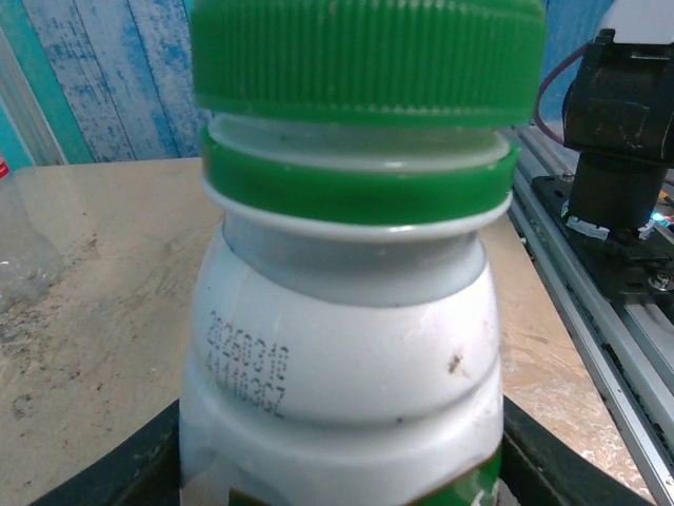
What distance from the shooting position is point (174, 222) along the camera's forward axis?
0.45 m

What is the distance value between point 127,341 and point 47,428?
73 mm

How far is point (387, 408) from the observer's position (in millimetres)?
46

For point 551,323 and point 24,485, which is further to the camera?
point 551,323

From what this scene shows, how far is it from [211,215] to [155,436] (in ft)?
1.37

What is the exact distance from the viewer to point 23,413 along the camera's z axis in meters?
0.26

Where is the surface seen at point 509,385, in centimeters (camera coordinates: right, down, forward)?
(10.1, 7.8, 24.2)

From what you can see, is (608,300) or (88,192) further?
(88,192)

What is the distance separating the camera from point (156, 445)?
0.202ft

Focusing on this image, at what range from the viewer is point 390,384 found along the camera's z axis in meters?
0.05

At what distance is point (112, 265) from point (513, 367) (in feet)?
1.18

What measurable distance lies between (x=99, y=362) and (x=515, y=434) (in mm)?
300

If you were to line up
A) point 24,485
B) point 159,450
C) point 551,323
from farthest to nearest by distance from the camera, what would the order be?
point 551,323
point 24,485
point 159,450

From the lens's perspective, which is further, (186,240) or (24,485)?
(186,240)

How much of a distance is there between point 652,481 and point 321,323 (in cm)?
23.3

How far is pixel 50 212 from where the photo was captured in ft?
1.66

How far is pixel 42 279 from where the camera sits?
0.37 metres

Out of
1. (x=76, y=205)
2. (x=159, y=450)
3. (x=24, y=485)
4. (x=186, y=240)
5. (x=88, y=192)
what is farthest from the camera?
(x=88, y=192)

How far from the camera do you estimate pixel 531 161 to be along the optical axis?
1.660 ft

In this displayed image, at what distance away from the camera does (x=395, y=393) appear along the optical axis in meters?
0.05

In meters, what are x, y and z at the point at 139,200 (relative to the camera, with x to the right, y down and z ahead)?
(-0.250, -0.066, 0.512)

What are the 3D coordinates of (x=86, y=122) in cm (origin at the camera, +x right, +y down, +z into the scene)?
(-42.4, -22.0, 68.5)

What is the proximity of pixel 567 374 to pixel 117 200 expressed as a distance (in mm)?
519
